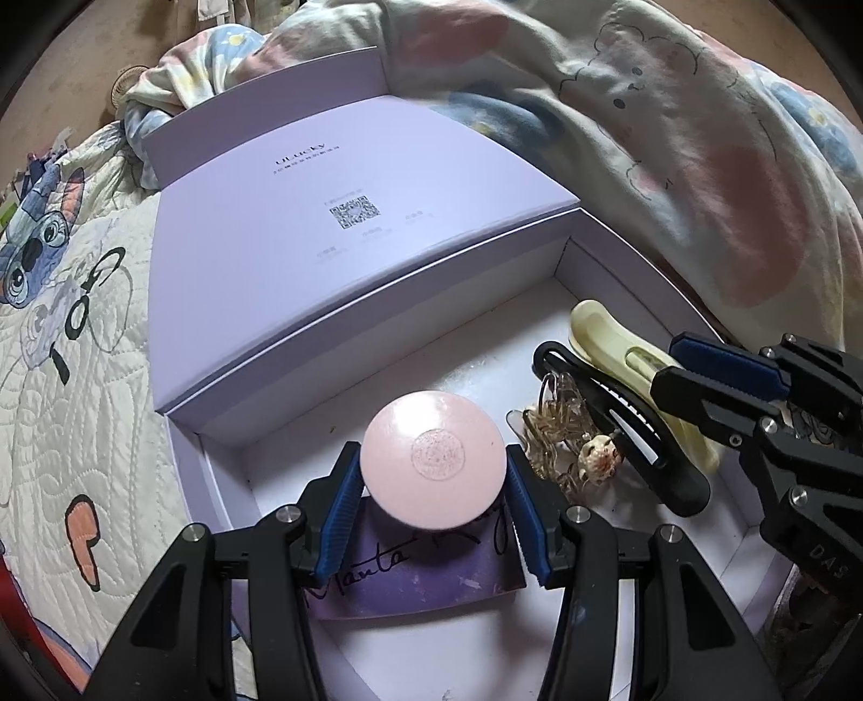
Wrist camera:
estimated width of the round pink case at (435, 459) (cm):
4.7
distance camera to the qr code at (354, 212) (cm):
13.8
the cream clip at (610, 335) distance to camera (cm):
12.2
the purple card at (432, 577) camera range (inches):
4.2
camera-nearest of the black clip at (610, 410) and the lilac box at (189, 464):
lilac box
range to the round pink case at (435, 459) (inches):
4.1
